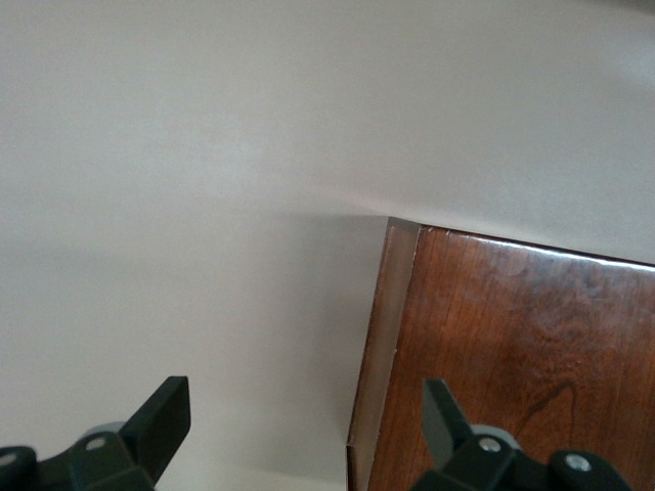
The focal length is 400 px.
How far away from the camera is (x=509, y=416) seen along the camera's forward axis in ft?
1.17

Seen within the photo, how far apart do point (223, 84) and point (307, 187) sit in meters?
0.18

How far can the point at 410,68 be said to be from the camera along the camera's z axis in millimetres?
527

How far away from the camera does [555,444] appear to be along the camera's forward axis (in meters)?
0.36

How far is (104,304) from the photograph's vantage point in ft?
1.88

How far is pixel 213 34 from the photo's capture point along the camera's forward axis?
20.81 inches

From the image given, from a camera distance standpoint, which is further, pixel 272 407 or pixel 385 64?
pixel 272 407

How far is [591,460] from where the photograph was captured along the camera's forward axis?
0.313ft

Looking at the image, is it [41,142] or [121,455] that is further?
[41,142]

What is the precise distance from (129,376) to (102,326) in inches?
3.31

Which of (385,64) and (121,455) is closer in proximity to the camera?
(121,455)

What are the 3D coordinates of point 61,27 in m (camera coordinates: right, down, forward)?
(-0.363, -0.301, 0.532)

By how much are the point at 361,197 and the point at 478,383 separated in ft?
0.94

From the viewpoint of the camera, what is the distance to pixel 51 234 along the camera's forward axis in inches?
22.21

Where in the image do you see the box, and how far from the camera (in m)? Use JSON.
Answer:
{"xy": [513, 359], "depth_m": 0.350}

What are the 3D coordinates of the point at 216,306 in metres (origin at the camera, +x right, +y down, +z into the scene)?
(-0.164, 0.081, 0.570)

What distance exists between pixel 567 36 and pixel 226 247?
0.54m

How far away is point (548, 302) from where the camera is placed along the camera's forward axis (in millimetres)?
344
